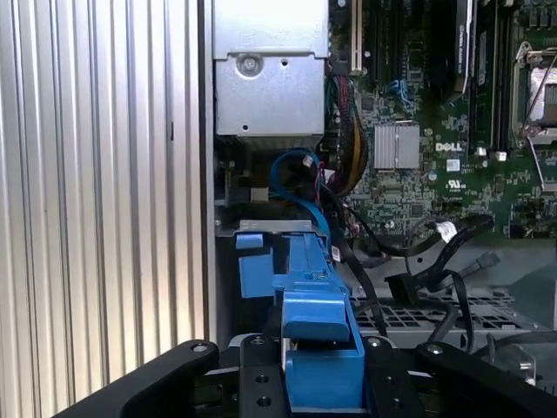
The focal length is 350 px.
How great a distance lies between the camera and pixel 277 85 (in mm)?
196

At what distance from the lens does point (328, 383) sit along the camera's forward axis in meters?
0.10

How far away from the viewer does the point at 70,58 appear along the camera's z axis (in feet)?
1.17

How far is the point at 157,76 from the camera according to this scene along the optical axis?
0.36 metres

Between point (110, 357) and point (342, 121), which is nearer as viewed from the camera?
point (342, 121)

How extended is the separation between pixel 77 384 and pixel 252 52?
0.40m

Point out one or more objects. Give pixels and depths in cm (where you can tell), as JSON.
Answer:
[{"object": "blue carrier", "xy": [313, 300], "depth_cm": 10.9}, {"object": "blue cable", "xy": [276, 177]}]

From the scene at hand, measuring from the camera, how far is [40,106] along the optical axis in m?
0.36

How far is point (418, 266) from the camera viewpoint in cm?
36.1

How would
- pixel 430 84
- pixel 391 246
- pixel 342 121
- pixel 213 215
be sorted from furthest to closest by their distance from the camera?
pixel 391 246, pixel 430 84, pixel 342 121, pixel 213 215

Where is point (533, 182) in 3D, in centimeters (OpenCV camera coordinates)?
(25.4, -3.1, 34.1)

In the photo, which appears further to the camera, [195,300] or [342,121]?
[195,300]

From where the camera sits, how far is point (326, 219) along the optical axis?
10.52 inches

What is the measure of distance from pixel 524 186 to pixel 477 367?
1.038 ft

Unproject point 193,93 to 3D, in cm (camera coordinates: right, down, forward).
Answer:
(-9.0, -12.6, 36.1)

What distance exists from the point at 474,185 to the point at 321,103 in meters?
0.23

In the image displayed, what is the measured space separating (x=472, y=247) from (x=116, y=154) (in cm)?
38.7

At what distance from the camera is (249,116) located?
0.649ft
